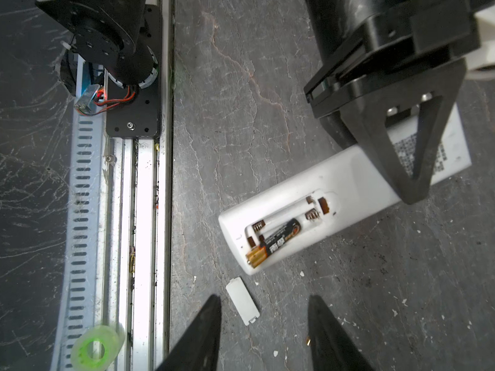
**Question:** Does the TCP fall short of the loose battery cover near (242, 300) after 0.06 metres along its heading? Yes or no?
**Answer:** Yes

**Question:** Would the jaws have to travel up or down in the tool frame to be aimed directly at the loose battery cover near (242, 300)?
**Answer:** Down

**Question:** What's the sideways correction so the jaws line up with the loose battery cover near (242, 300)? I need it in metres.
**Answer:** Left 0.032 metres

